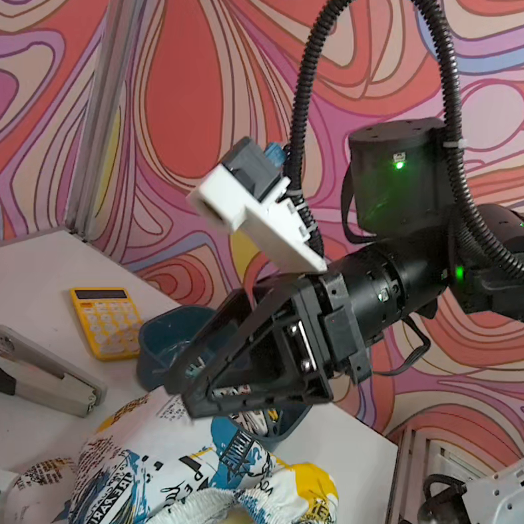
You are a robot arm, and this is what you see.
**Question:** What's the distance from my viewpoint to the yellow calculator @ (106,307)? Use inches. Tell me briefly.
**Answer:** The yellow calculator @ (106,307) lies at roughly 27 in from the camera.

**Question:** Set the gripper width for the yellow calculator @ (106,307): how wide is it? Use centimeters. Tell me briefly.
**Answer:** The real width of the yellow calculator @ (106,307) is roughly 8 cm.

